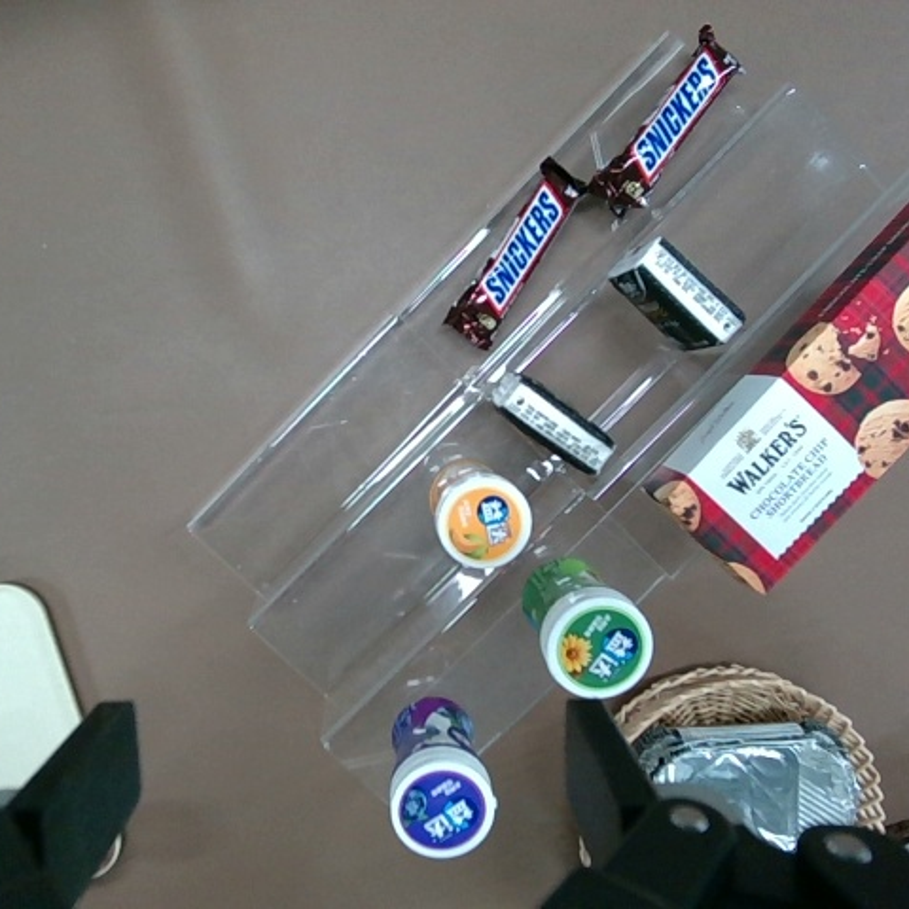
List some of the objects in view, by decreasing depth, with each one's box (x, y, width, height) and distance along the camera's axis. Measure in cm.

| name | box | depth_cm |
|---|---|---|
| round wicker basket | [615, 665, 269, 168] | 57.8 |
| clear plastic tray | [189, 34, 586, 566] | 57.2 |
| wrapped chocolate candy | [443, 157, 144, 193] | 51.6 |
| wrapped chocolate candy | [589, 25, 153, 193] | 50.6 |
| small white-lidded jar | [430, 458, 102, 110] | 39.1 |

